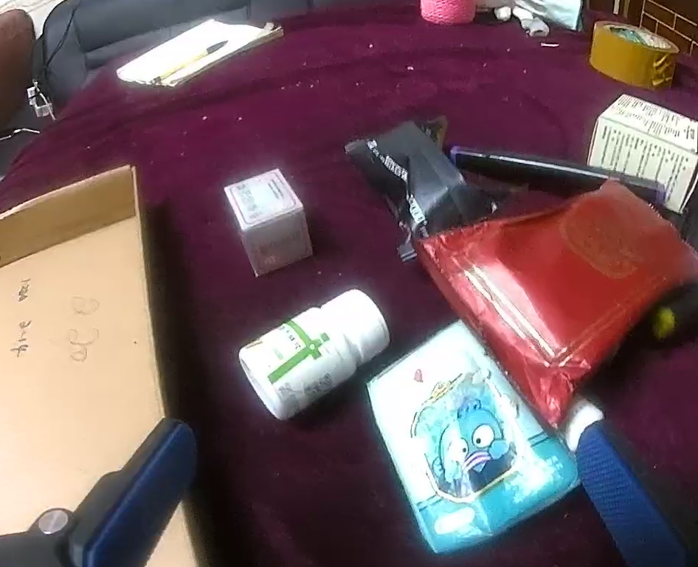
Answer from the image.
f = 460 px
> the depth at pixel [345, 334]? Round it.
18 cm
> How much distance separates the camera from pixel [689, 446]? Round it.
15 cm
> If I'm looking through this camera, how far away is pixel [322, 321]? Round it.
18 cm
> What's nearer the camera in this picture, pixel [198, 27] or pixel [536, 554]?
pixel [536, 554]
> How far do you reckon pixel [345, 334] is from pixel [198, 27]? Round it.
65 cm
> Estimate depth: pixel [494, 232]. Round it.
17 cm
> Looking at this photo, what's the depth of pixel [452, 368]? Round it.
16 cm
